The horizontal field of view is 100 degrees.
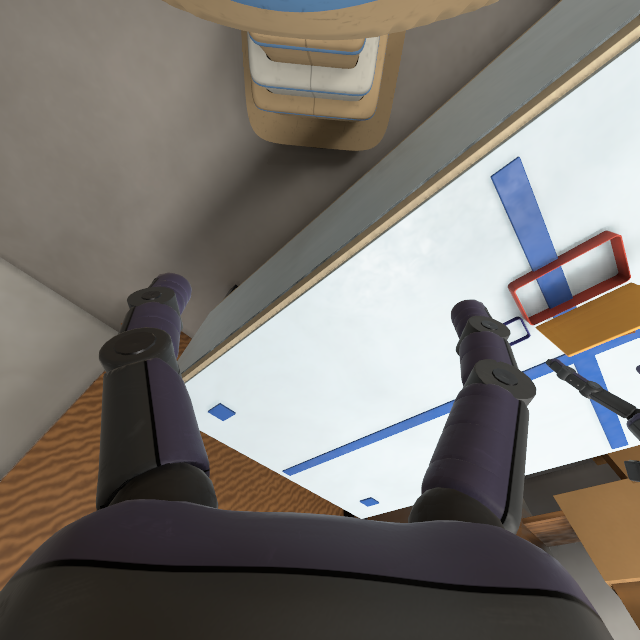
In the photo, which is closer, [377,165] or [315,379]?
[315,379]

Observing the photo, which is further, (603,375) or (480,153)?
(603,375)

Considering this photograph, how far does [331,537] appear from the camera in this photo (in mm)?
38

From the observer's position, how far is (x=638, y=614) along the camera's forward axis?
4.042ft

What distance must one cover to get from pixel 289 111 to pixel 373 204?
0.343 metres

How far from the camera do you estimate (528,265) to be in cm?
58.9

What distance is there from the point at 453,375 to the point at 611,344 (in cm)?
39.1

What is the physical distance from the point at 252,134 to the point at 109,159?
0.676 metres

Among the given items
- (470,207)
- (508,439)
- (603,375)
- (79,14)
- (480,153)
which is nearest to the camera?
(508,439)

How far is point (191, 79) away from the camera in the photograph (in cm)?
104.5

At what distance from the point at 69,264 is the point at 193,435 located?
2056 mm

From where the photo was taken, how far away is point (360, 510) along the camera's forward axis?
1382mm

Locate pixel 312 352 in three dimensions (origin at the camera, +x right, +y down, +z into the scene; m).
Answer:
(-0.021, 0.093, 0.760)

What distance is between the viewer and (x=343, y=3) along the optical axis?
0.690ft

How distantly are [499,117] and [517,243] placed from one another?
240 millimetres

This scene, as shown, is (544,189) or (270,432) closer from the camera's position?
(544,189)

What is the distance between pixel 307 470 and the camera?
3.799 ft

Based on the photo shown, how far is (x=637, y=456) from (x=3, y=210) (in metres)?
3.650

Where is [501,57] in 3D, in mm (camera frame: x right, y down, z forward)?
(533, -770, 784)

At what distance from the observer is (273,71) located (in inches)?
21.28

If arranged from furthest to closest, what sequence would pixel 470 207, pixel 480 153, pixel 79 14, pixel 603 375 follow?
pixel 79 14 → pixel 603 375 → pixel 470 207 → pixel 480 153

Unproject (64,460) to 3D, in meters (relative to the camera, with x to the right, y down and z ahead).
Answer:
(-0.992, 0.546, 1.037)

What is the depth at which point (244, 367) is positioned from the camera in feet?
2.642
